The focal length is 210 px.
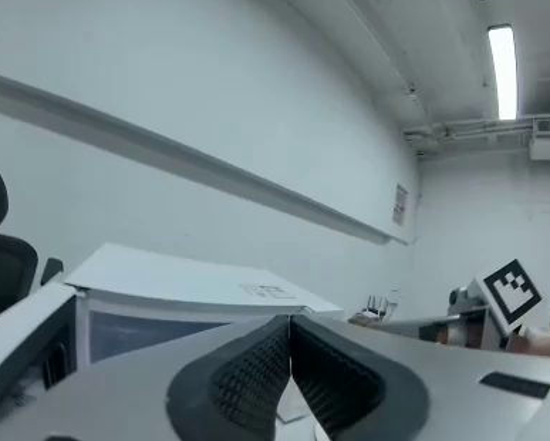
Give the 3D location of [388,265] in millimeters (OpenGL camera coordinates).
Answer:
(1741, -703, -3022)

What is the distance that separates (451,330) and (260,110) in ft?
5.03

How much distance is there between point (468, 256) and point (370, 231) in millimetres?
1655

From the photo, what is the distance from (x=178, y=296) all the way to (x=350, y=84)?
2.47 meters

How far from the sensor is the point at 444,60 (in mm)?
1573

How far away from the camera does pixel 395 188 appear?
2649 millimetres

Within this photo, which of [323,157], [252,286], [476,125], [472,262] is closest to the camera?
[252,286]

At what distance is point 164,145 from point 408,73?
2608mm

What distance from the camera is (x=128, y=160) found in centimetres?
107.9

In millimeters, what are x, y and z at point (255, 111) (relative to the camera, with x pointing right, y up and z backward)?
(-141, 742, -1365)

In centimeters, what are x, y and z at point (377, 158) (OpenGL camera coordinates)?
(121.1, 73.4, -232.6)

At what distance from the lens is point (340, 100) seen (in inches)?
73.82

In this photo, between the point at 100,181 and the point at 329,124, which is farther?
the point at 329,124

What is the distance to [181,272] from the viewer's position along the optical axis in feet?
1.27

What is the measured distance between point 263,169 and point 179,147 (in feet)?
1.84

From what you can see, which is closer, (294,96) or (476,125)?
(294,96)

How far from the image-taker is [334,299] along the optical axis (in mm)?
2269

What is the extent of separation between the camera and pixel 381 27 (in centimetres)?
150.4

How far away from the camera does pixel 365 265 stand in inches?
102.83

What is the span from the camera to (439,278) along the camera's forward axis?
2.72 m

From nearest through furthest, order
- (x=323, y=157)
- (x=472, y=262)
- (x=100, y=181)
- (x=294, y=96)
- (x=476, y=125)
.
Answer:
1. (x=100, y=181)
2. (x=294, y=96)
3. (x=323, y=157)
4. (x=476, y=125)
5. (x=472, y=262)

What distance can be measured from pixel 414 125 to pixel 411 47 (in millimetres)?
1219

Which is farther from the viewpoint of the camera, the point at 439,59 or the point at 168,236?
the point at 439,59
